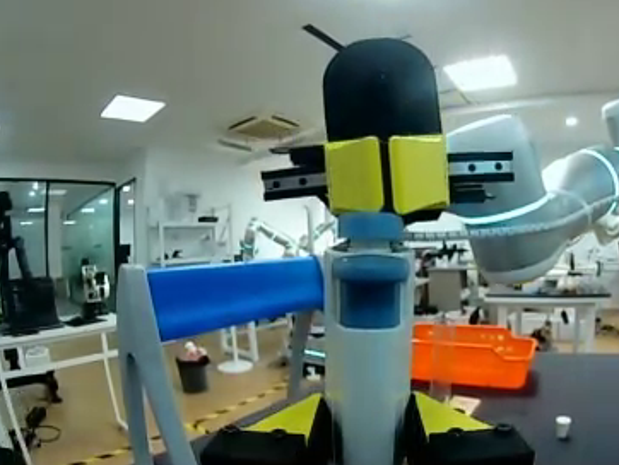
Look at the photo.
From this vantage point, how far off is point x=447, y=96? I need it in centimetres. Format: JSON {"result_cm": 352.5}
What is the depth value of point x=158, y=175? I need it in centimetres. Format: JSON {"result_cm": 476.4}
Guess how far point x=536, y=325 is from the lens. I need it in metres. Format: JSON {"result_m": 2.814}
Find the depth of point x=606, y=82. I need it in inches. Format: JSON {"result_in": 98.9}
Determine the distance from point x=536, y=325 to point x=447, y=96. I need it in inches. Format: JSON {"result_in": 100.0}
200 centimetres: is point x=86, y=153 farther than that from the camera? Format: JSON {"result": true}
